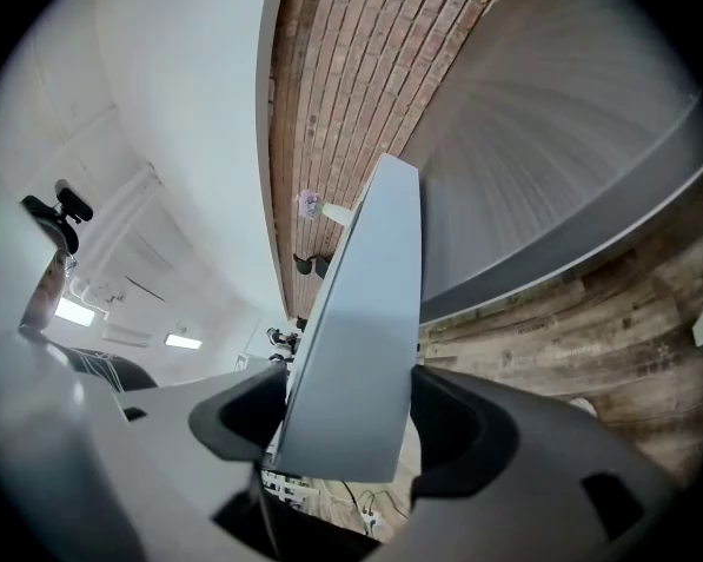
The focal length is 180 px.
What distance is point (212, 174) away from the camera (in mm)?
936

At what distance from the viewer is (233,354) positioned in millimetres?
3978

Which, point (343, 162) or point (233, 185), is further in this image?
point (233, 185)

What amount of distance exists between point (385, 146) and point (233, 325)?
515.9 cm

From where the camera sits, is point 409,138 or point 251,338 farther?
point 251,338

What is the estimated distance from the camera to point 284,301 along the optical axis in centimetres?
318.8

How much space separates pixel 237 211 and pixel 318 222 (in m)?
0.677

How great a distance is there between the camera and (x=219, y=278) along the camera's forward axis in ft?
11.315

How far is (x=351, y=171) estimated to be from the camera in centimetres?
85.6

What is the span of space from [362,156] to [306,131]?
30.9 cm

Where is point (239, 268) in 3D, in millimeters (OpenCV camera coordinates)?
(-1621, -186, 2314)

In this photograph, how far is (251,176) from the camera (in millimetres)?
887

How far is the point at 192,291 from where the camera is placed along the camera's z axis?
108.65 inches

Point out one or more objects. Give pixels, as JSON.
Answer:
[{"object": "folder", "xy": [367, 322]}]

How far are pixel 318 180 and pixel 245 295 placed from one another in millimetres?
3675

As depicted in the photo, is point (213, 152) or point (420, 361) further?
point (420, 361)

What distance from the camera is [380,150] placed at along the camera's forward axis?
715 mm

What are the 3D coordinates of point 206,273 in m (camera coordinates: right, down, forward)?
(-2.945, -0.139, 3.008)
